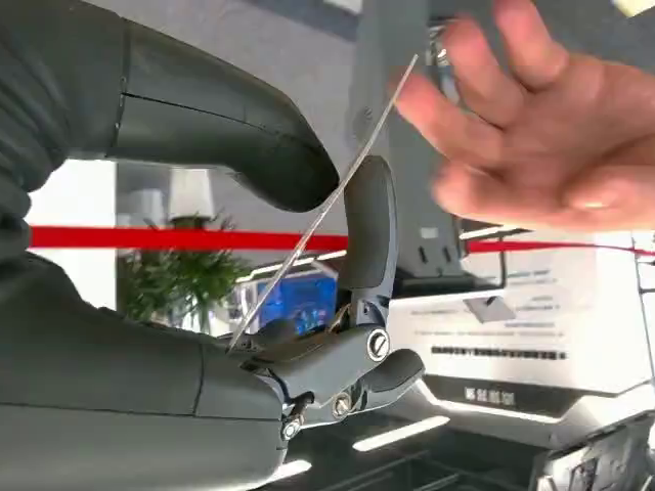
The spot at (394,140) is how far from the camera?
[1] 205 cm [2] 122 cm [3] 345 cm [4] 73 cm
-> 2
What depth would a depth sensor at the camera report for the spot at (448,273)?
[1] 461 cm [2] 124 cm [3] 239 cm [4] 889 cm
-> 2
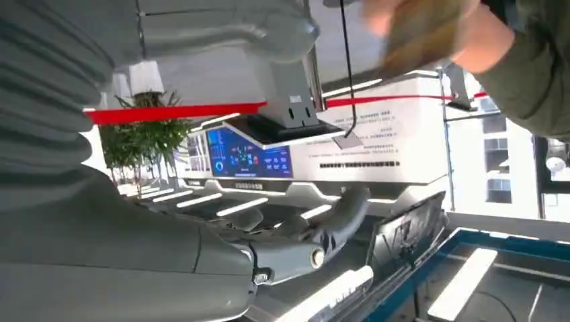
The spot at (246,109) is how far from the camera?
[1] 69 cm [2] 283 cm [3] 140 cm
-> 3
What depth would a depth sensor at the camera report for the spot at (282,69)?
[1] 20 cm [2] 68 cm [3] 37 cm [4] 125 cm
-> 4
